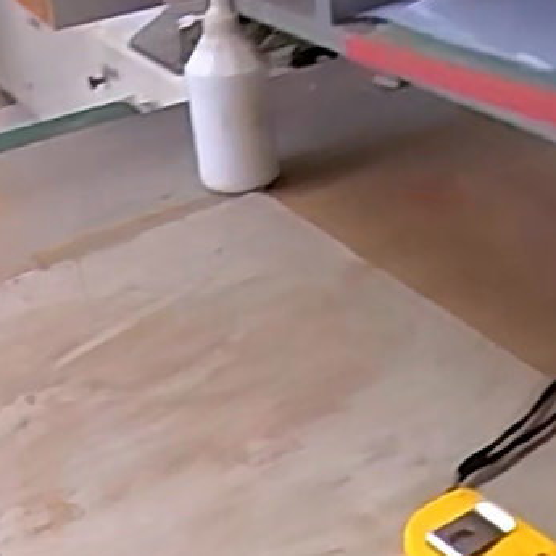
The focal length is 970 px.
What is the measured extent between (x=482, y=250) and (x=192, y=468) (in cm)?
30.8

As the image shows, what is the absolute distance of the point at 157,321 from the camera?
0.68 metres

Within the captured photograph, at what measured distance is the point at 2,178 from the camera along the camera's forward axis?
0.95m

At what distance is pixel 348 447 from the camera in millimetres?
552

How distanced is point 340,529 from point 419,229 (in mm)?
333

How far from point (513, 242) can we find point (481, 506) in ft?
1.04

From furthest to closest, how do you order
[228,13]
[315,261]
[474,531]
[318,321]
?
[228,13]
[315,261]
[318,321]
[474,531]

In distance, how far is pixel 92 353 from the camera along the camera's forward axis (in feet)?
2.13

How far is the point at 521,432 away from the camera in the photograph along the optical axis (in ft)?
1.78

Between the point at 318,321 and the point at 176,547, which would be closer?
the point at 176,547

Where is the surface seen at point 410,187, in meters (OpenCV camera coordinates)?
(0.112, -0.077, 0.832)

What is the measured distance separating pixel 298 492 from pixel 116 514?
0.318 feet

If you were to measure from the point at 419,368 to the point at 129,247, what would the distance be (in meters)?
0.29

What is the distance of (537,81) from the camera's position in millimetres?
525

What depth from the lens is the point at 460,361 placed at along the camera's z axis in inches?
23.44

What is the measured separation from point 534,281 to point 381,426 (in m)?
0.20

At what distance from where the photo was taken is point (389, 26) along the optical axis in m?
0.66

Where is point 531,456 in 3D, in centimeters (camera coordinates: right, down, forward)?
(13.3, 9.4, 53.0)

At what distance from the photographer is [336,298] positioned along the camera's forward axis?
67.5 centimetres

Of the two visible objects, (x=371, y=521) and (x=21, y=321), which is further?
(x=21, y=321)

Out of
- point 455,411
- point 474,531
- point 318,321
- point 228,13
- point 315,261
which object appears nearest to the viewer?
point 474,531

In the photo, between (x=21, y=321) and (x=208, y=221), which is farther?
(x=208, y=221)

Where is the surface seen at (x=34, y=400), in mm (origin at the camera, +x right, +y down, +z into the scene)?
(-154, 77, 608)
